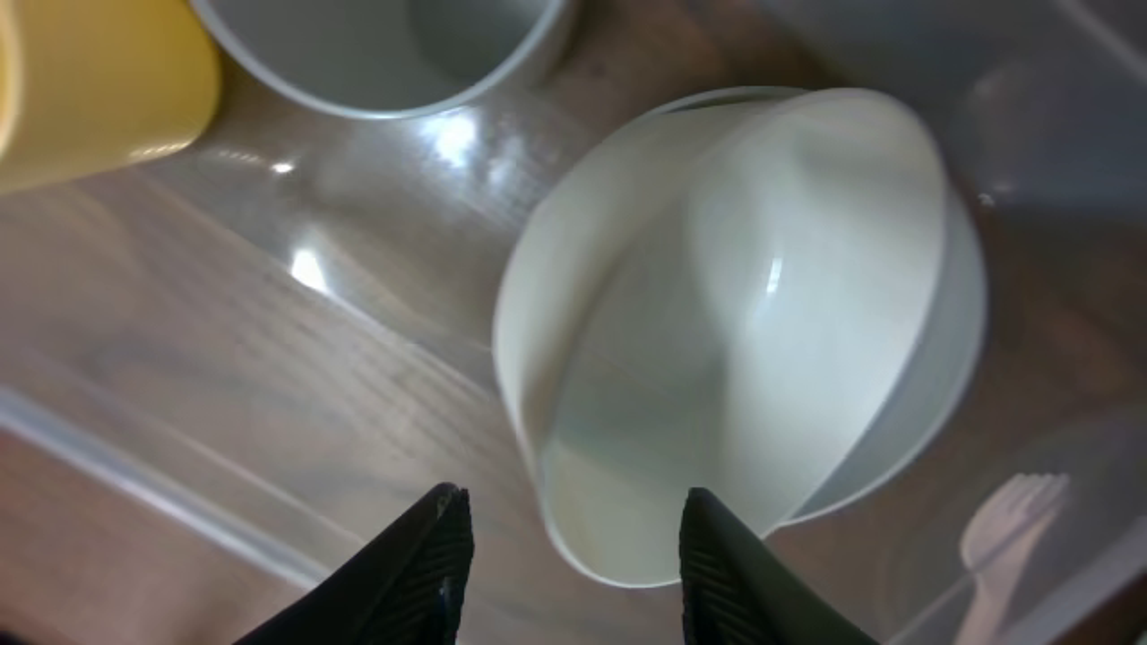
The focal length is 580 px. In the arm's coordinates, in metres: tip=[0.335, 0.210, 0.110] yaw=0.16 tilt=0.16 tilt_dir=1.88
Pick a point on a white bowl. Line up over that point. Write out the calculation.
White bowl: at (420, 74)
Where the gripper would land: (577, 323)
Error right in the picture: about -0.052 m
Error up in the picture: about 0.084 m
Picture right, in the arm's axes = (cos(yaw), sin(yaw)) = (cos(0.16), sin(0.16)) = (0.987, 0.159)
Picture up, in the arm's axes = (-sin(yaw), cos(yaw)) = (-0.159, 0.987)
Move = error right * picture right + error up * picture up = -0.052 * (0.987, 0.159) + 0.084 * (-0.159, 0.987) = (-0.065, 0.075) m
Goal = tip + move = (0.335, 0.210) + (-0.065, 0.075) = (0.270, 0.285) m
Distance to move = sqrt((-0.065)^2 + 0.075^2) = 0.099 m
Lined up to begin with (within 0.02 m)? 0.099 >= 0.02, so no
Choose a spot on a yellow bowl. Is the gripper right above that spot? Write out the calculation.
Yellow bowl: at (110, 63)
Where the gripper would land: (577, 323)
Error right in the picture: about -0.115 m
Error up in the picture: about 0.080 m
Picture right, in the arm's axes = (cos(yaw), sin(yaw)) = (cos(0.16), sin(0.16)) = (0.987, 0.159)
Picture up, in the arm's axes = (-sin(yaw), cos(yaw)) = (-0.159, 0.987)
Move = error right * picture right + error up * picture up = -0.115 * (0.987, 0.159) + 0.080 * (-0.159, 0.987) = (-0.126, 0.061) m
Goal = tip + move = (0.335, 0.210) + (-0.126, 0.061) = (0.209, 0.271) m
Distance to move = sqrt((-0.126)^2 + 0.061^2) = 0.140 m
Lined up (within 0.02 m)? 0.140 >= 0.02, so no
